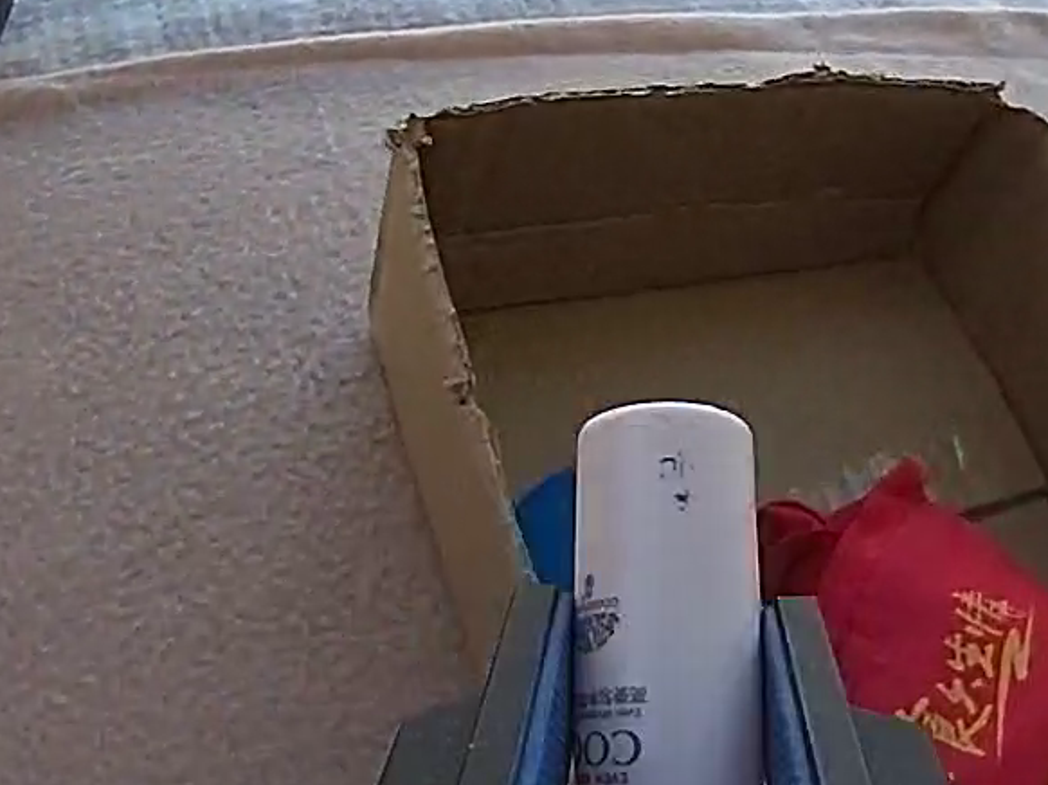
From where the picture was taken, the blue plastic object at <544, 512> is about 209 millimeters away.
